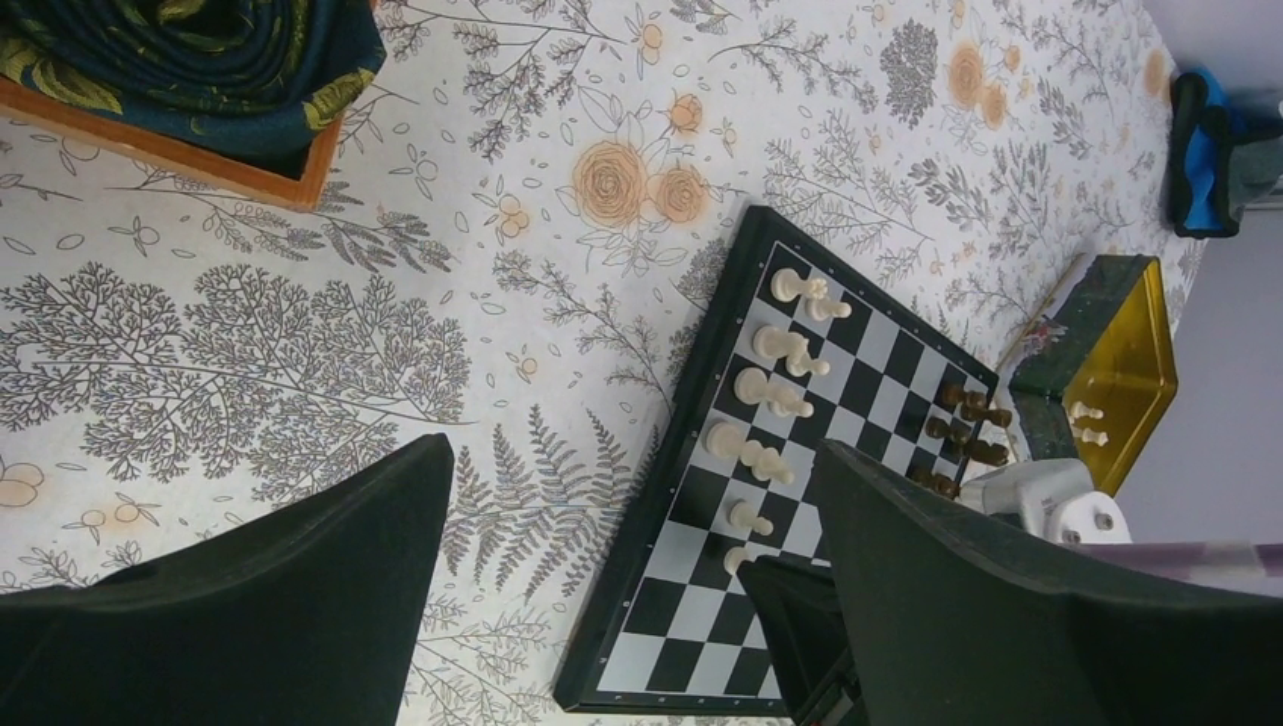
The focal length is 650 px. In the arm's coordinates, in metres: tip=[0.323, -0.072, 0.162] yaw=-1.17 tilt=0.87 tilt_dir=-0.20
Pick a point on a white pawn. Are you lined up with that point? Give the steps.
White pawn: pixel (790, 286)
Spot straight below the gripper: (436, 358)
Error right in the image ≈ 0.183 m
Error up in the image ≈ 0.026 m
Image right, in the arm's axes = (cos(yaw), sin(yaw)) = (cos(-1.17), sin(-1.17)) = (0.390, -0.921)
Image up, in the arm's axes = (-sin(yaw), cos(yaw)) = (0.921, 0.390)
Move = error right × image right + error up × image up = 0.183 × (0.390, -0.921) + 0.026 × (0.921, 0.390) = (0.095, -0.158) m
Goal = tip + move = (0.323, -0.072) + (0.095, -0.158) = (0.418, -0.230) m
Length of the move = √(0.095² + (-0.158)²) = 0.184 m
Lined up (within 0.02 m)? 0.184 ≥ 0.02, so no
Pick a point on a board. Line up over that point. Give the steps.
Board: pixel (666, 654)
Spot straight below the gripper: (436, 358)
Error right in the image ≈ 0.113 m
Error up in the image ≈ -0.175 m
Image right, in the arm's axes = (cos(yaw), sin(yaw)) = (cos(-1.17), sin(-1.17)) = (0.390, -0.921)
Image up, in the arm's axes = (-sin(yaw), cos(yaw)) = (0.921, 0.390)
Move = error right × image right + error up × image up = 0.113 × (0.390, -0.921) + (-0.175) × (0.921, 0.390) = (-0.117, -0.172) m
Goal = tip + move = (0.323, -0.072) + (-0.117, -0.172) = (0.206, -0.244) m
Length of the move = √((-0.117)² + (-0.172)²) = 0.208 m
Lined up before moving (within 0.02 m)? 0.208 ≥ 0.02, so no
